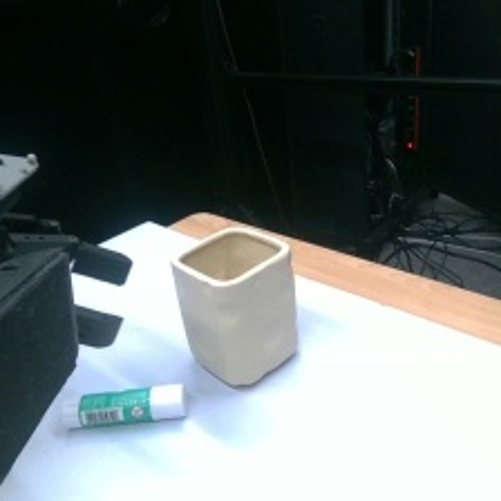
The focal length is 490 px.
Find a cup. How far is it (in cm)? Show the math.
Position in the image: (258, 341)
Endpoints: (226, 229), (251, 383)
Size in pixels = √((251 - 226)² + (383 - 229)²) = 156 px
Actual size ≈ 13.5 cm
Distance from the camera = focal length · actual size / size in pixels = 490 · 13.5 / 156 = 42.4 cm
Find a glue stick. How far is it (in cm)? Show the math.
Position in the image: (146, 405)
Endpoints: (64, 414), (184, 400)
Size in pixels = √((184 - 64)² + (414 - 400)²) = 121 px
Actual size ≈ 9.6 cm
Distance from the camera = focal length · actual size / size in pixels = 490 · 9.6 / 121 = 38.9 cm
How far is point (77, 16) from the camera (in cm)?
129.8
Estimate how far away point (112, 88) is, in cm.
141.7
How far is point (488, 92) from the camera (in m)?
1.039
